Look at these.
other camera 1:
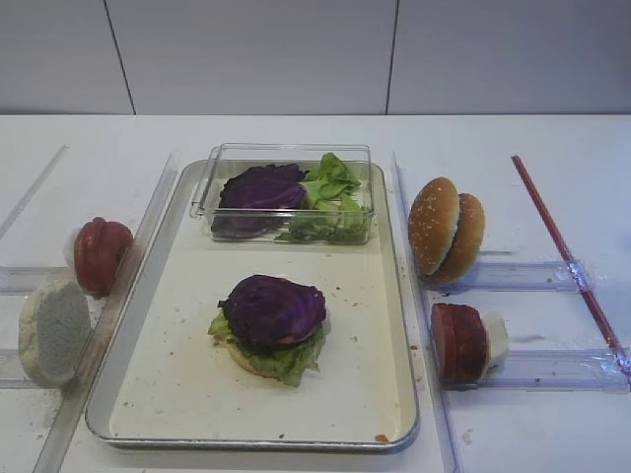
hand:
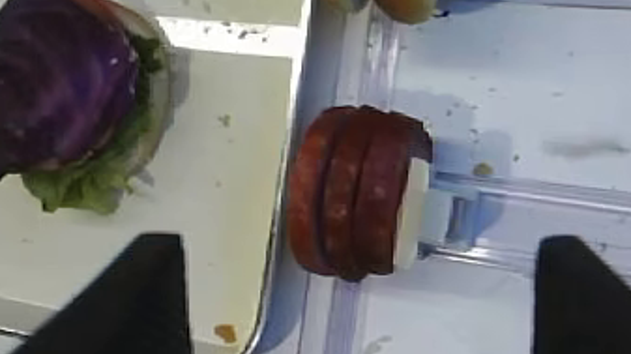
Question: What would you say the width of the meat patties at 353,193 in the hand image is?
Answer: That'd be about 0.049 meters.

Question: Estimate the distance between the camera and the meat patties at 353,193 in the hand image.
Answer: The depth is 0.329 meters.

